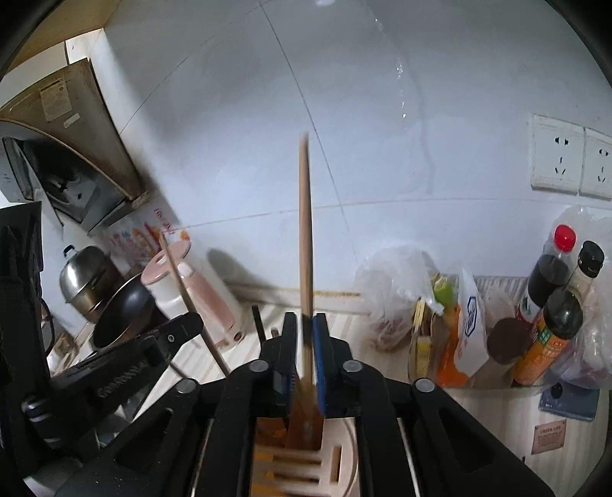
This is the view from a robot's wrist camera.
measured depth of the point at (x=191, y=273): 35 centimetres.
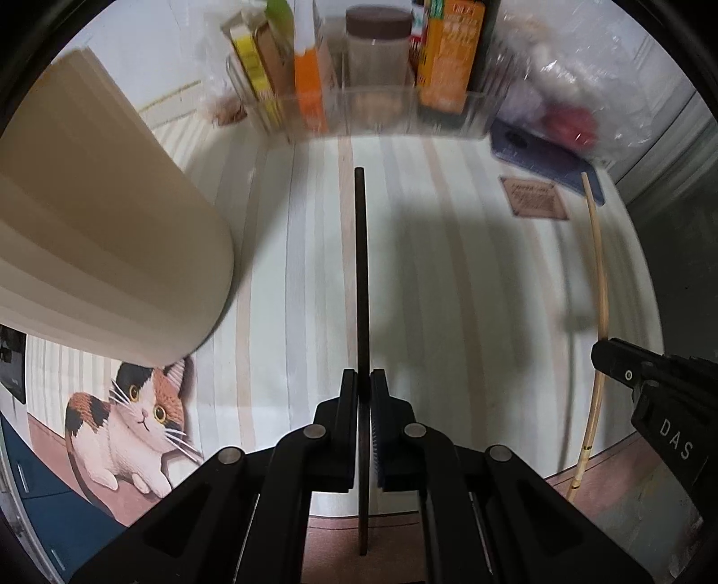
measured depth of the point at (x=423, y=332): 19 centimetres.
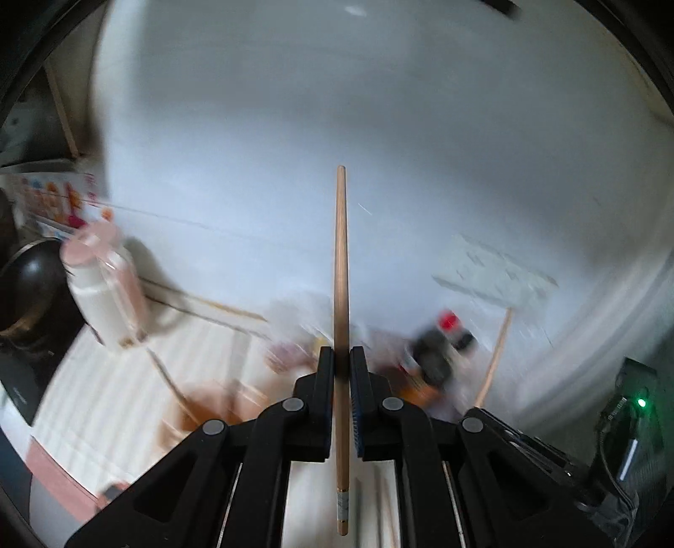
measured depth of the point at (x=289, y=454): 6 centimetres.
